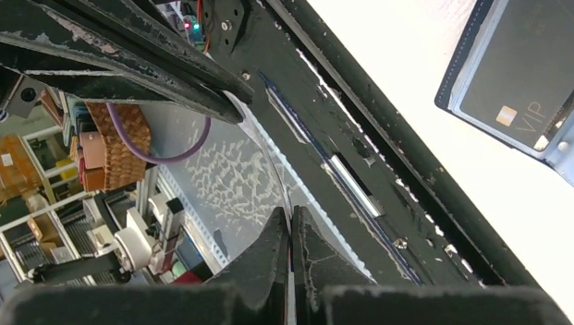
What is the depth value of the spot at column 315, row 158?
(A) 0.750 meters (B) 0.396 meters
B
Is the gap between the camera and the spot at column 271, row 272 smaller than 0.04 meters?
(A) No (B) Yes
A
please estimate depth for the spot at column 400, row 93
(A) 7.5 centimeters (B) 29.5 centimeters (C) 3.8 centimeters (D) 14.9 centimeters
B
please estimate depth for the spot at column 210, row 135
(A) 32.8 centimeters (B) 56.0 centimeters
B
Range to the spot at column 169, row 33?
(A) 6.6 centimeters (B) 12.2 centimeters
B
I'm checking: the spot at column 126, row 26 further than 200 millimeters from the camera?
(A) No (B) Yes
A
